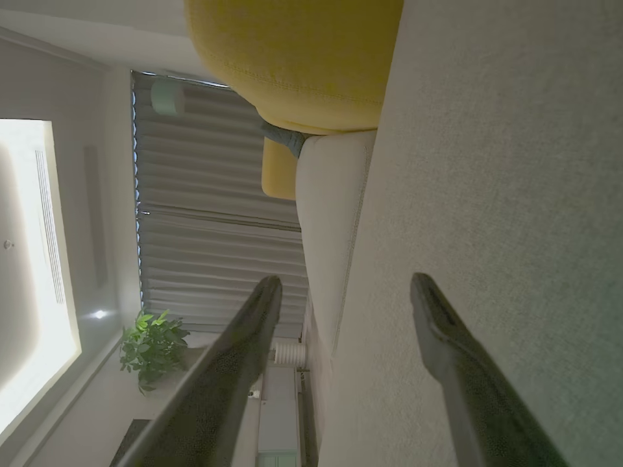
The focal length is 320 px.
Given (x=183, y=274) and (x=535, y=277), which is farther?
(x=183, y=274)

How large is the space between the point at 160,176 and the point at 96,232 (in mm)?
919

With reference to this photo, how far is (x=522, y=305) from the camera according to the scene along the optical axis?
136 mm

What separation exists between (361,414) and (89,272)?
409.1 centimetres

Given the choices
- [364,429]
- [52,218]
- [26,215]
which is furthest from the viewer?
[52,218]

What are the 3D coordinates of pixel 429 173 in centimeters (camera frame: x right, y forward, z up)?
(8.6, 23.0, 4.4)

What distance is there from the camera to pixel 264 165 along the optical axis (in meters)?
2.953

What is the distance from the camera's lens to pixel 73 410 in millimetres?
2956

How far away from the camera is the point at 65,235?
311.8cm

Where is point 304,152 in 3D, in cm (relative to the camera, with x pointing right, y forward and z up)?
(-4.5, 215.1, 52.9)

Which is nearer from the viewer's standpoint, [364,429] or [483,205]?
[483,205]

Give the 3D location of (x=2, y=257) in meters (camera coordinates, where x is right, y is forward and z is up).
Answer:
(-2.225, 2.415, -0.172)

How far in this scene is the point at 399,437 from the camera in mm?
226

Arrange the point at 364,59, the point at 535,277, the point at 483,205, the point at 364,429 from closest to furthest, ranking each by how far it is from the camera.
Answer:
the point at 535,277, the point at 483,205, the point at 364,429, the point at 364,59

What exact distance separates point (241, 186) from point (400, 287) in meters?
3.783

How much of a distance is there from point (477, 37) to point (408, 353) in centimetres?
21.4

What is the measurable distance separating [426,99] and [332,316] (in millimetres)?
568

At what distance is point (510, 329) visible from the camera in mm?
140

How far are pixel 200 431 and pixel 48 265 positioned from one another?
363.2cm

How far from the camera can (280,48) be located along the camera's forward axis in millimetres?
508

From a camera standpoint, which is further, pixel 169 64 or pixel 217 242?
pixel 217 242

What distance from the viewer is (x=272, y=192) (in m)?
3.024

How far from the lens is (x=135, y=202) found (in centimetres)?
385.0
